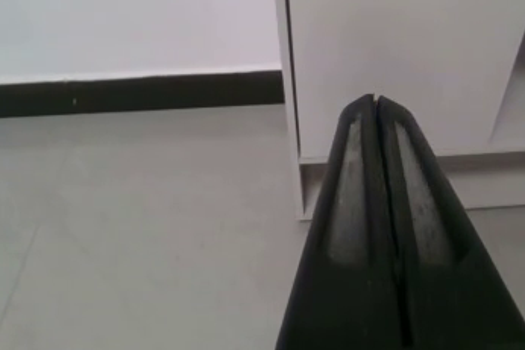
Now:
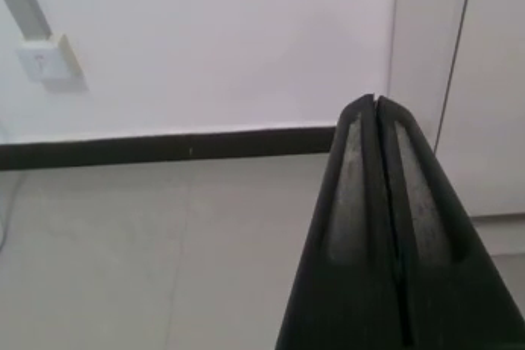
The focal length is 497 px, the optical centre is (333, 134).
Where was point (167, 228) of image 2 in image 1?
[33, 184]
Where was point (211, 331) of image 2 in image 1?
[59, 295]
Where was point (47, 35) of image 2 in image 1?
out of view
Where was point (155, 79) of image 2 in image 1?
[14, 12]
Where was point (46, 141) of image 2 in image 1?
out of view
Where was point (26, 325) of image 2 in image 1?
out of view
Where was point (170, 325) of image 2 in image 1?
[13, 288]
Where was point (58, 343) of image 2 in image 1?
out of view
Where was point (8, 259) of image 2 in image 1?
out of view
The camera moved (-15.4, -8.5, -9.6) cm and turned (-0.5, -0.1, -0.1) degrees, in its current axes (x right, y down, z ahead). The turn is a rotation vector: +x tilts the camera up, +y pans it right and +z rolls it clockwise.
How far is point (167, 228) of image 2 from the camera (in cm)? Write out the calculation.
In image 1: (33, 184)
Lens distortion: small
With the camera's turn undone = (33, 184) rotated by (0.5, 0.1, 0.1) degrees = (34, 179)
Parallax in x = 34 − 167 = -133 px
Pixels from centre = 34 − 333 = -299 px
Depth = (focal length × move right − pixels from centre × move ahead) / parallax = (497 × (-15.4) − (-299) × (-9.6)) / (-133) = (-7653.8 − 2870.4) / (-133) = -10524.2 / (-133) = 79.1 cm
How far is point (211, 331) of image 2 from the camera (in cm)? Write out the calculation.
In image 1: (59, 295)
Lens distortion: small
With the camera's turn undone = (59, 295) rotated by (0.5, 0.1, 0.1) degrees = (61, 290)
Parallax in x = 61 − 211 = -150 px
Pixels from centre = 61 − 333 = -272 px
Depth = (focal length × move right − pixels from centre × move ahead) / parallax = (497 × (-15.4) − (-272) × (-9.6)) / (-150) = (-7653.8 − 2611.2) / (-150) = -10265 / (-150) = 68.4 cm
